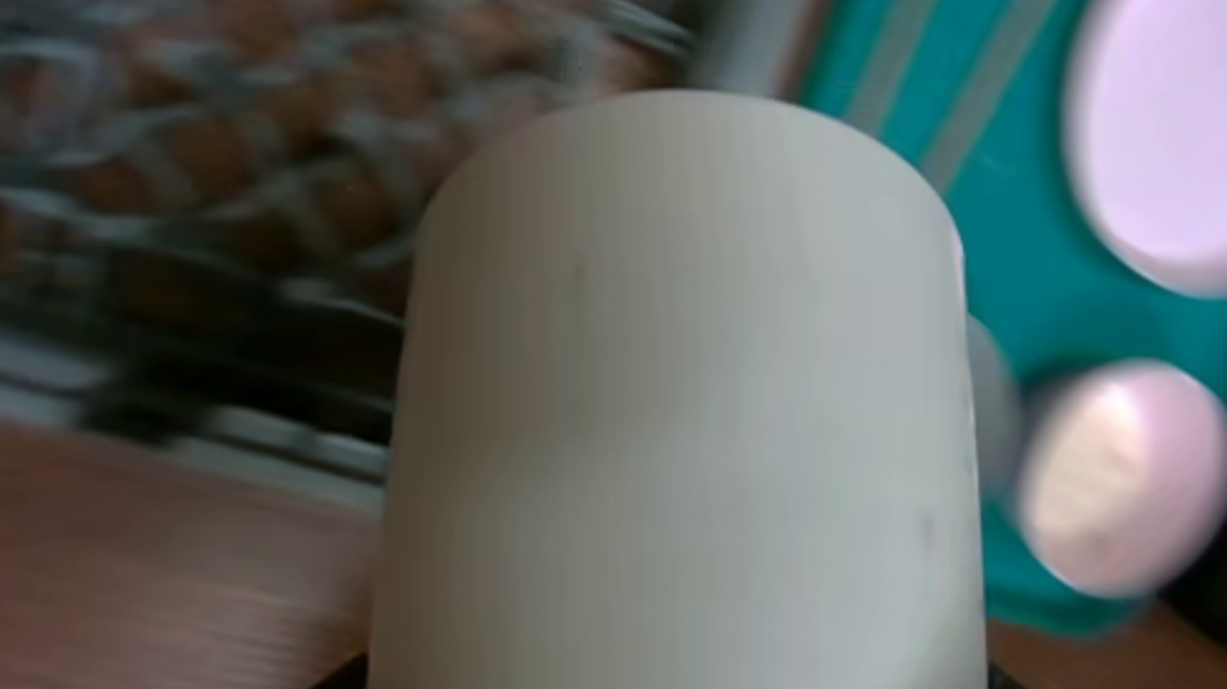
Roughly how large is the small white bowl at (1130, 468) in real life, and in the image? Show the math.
True size ≈ 12.7 cm
Edges: (1088, 591), (1164, 365)
Apparent size = √((1164 - 1088)² + (591 - 365)²) = 238 px
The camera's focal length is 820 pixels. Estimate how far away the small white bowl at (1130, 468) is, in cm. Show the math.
Distance from the camera = focal length · true size / apparent size = 820 · 12.7 / 238 = 43.8 cm
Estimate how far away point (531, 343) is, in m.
0.072
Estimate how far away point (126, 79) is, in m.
0.292
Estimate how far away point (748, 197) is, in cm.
7.3
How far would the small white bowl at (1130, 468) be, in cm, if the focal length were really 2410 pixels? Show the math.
Distance from the camera = focal length · true size / apparent size = 2410 · 12.7 / 238 = 128.6 cm
